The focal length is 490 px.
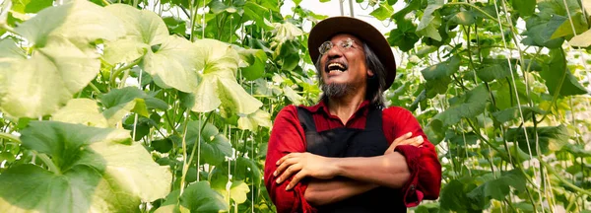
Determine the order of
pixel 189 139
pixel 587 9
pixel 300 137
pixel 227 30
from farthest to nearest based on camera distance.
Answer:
pixel 227 30 → pixel 189 139 → pixel 300 137 → pixel 587 9

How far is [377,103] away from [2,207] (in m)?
1.03

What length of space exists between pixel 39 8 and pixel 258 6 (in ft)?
2.30

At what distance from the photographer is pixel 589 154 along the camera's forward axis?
69.4 inches

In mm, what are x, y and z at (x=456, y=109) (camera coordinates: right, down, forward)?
(480, 10, 1452)

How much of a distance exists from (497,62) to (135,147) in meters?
1.27

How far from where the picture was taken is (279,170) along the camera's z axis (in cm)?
109

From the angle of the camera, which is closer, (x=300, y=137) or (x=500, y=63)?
(x=300, y=137)

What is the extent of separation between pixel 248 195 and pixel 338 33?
3.27 feet

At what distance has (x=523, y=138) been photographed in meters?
1.49

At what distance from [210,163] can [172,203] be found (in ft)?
1.28

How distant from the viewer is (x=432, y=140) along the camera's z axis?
5.93 feet

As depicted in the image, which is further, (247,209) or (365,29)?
(247,209)

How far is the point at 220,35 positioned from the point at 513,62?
1.03 metres

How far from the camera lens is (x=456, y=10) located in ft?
5.19

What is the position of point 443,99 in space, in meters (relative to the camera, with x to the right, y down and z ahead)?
(0.76, -0.04, 2.50)

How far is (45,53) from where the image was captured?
519mm

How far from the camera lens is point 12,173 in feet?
1.81

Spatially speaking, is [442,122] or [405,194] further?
[442,122]

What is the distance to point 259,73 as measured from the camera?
5.31 feet

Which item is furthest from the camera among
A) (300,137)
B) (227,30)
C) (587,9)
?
(227,30)

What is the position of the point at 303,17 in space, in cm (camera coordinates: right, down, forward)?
(4, -45, 247)

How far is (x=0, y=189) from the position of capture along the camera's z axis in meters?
0.54
